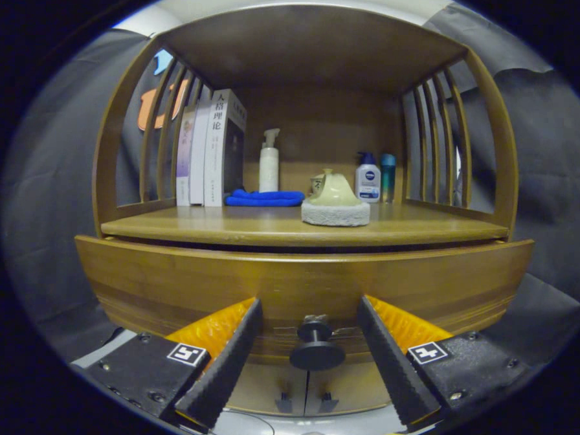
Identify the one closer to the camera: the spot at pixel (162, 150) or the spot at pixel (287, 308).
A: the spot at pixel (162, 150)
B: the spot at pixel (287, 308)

B

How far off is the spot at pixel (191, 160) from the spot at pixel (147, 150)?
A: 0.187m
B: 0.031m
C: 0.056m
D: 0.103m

D

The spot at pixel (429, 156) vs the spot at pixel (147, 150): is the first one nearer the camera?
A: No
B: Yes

A

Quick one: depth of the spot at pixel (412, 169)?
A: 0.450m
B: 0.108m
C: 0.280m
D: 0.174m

A

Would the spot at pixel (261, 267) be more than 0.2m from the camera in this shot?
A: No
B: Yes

A

